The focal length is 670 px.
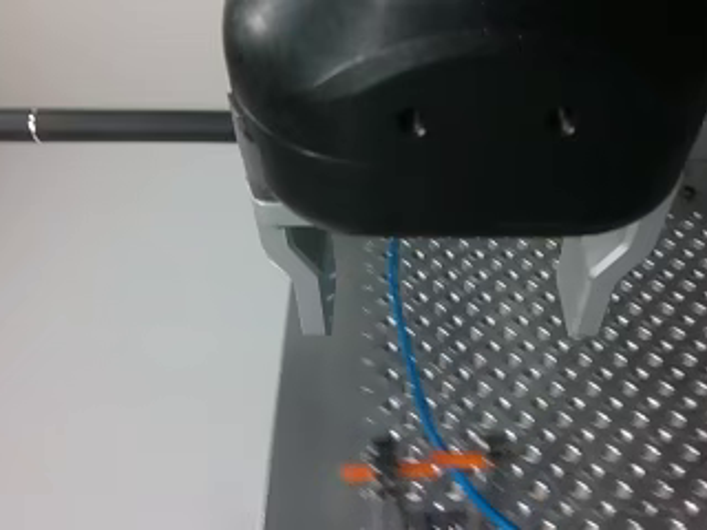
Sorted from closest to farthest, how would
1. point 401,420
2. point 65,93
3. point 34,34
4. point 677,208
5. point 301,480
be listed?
point 301,480 → point 401,420 → point 677,208 → point 34,34 → point 65,93

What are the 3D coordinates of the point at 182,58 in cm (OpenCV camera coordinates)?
(-43.3, -52.4, 176.6)

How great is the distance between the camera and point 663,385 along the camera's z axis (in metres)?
0.36

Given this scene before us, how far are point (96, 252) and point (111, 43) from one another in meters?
1.43

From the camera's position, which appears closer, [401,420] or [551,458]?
[551,458]

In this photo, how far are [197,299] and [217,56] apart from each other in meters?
1.44

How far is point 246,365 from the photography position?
39.9cm

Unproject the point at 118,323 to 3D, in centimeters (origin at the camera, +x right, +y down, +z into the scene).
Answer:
(-14.7, 3.7, 43.4)

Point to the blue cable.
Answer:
[405, 341]

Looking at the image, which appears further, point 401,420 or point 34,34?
point 34,34

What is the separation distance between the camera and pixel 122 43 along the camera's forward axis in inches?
68.69

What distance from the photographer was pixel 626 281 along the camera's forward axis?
0.42 metres

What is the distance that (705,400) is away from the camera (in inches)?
13.81

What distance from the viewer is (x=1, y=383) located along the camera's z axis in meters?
0.40

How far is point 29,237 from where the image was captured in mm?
505

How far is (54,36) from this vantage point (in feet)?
5.71

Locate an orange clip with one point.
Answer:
[423, 467]

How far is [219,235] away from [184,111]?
0.19 metres

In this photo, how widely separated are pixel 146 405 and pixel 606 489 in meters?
0.25
